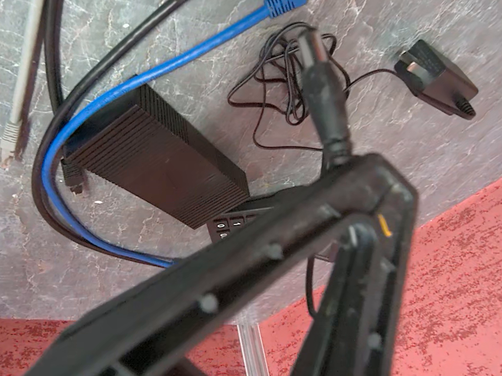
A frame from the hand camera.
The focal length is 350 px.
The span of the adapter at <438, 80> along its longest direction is 6.7 centimeters.
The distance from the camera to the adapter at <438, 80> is 23.9 centimeters.
